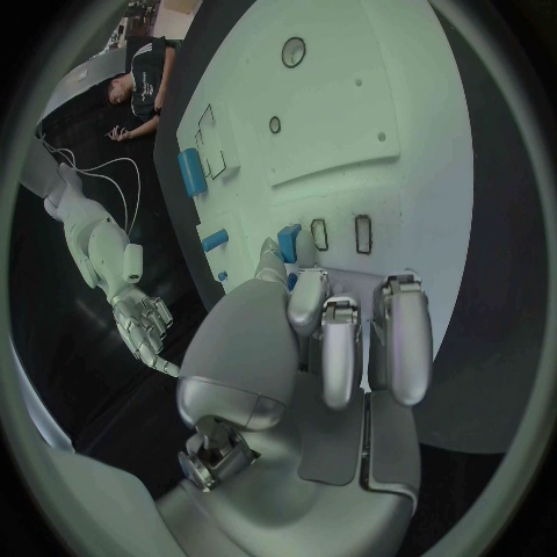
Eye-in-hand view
deeper object, the surface at [269, 215] vs the surface at [303, 217] ... surface at [269, 215]
the surface at [346, 149] vs the surface at [186, 158] nearer ... surface at [346, 149]
sensor-to-surface at [217, 170] distance (mm) ... 159
the surface at [290, 164] depth value (mm) ... 116
